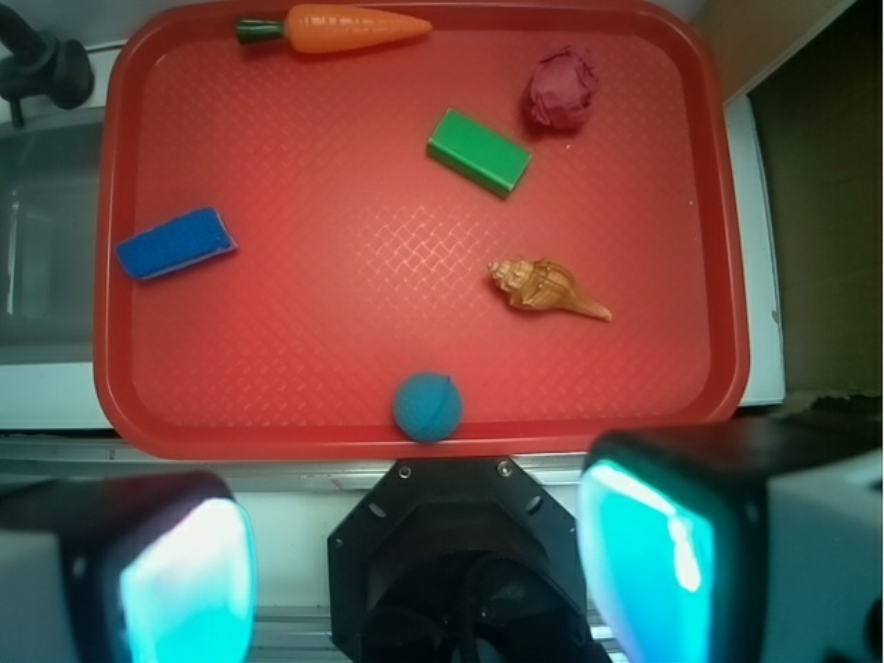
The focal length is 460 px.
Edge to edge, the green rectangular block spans 0.030m.
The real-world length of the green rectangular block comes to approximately 0.060m.
